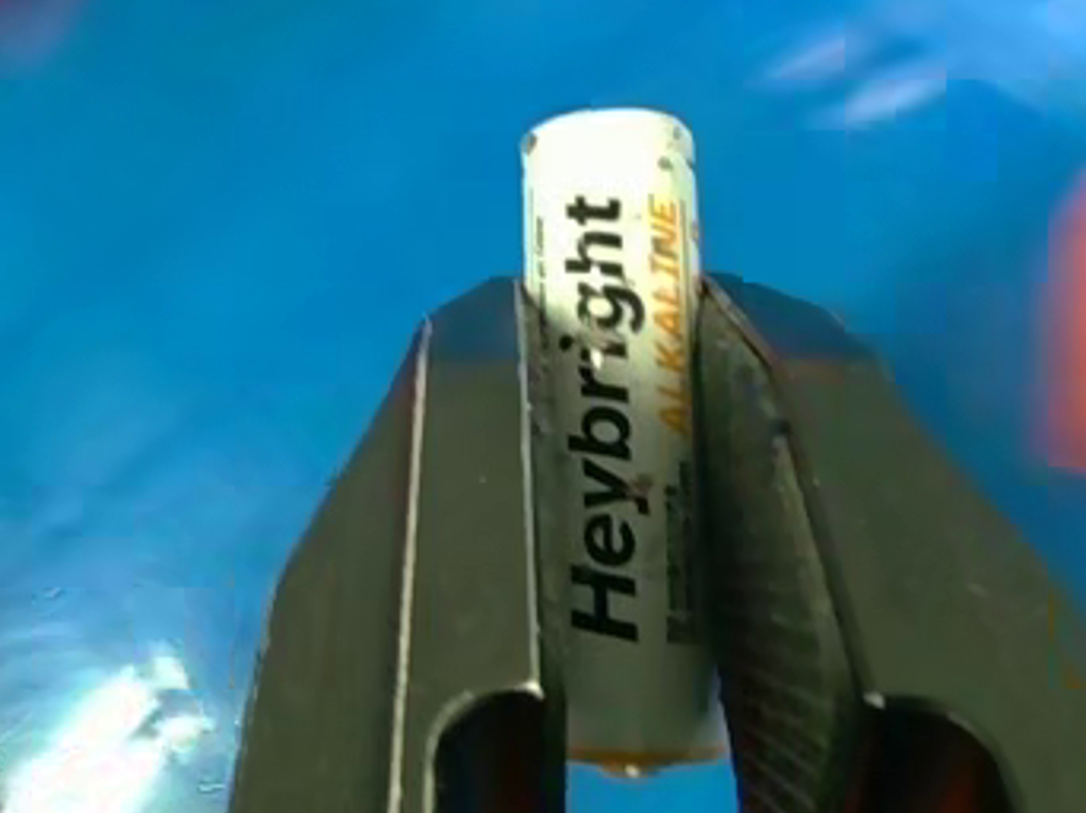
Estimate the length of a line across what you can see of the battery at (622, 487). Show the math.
Actual size ≈ 4.8 cm
Endpoints: (605, 113), (635, 769)
Size in the image = √((635 - 605)² + (769 - 113)²) = 657 px
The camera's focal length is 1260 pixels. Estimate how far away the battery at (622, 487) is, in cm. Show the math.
Distance = focal length · actual size / size in the image = 1260 · 4.8 / 657 = 9.2 cm
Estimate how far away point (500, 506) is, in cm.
6.8
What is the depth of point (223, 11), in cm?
18.1
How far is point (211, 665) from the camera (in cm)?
14.4
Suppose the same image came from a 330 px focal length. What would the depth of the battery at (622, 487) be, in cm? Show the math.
Distance = focal length · actual size / size in the image = 330 · 4.8 / 657 = 2.4 cm
